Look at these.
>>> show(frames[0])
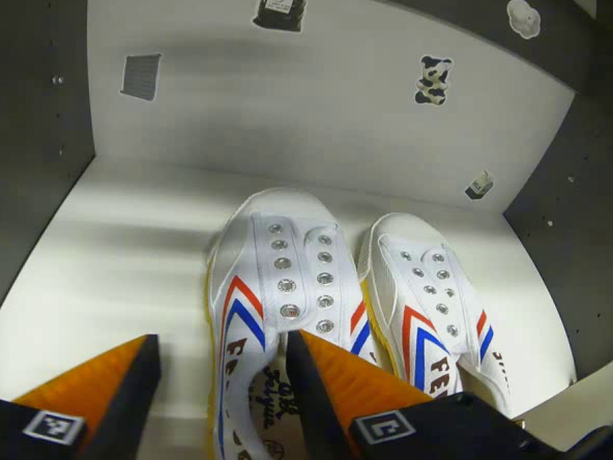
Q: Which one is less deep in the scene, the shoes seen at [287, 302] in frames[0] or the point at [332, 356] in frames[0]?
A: the point at [332, 356] in frames[0]
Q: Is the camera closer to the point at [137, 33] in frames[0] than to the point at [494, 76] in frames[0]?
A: yes
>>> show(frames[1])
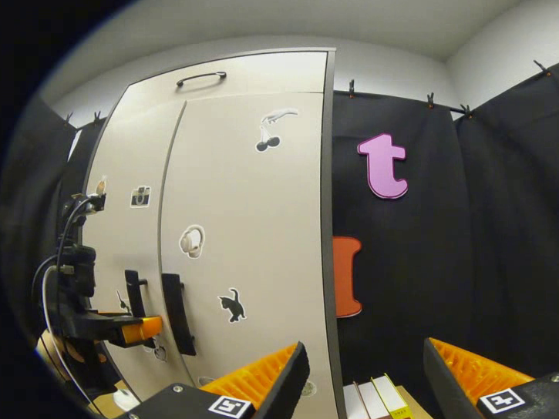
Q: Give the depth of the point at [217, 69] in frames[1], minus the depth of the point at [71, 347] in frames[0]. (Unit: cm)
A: 29.6cm
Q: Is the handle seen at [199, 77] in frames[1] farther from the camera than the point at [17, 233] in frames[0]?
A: yes
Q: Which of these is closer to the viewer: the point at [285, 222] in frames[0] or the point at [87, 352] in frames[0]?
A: the point at [87, 352] in frames[0]
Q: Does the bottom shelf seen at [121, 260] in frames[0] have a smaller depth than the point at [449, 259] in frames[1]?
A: yes
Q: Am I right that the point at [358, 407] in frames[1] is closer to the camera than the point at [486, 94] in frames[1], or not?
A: yes
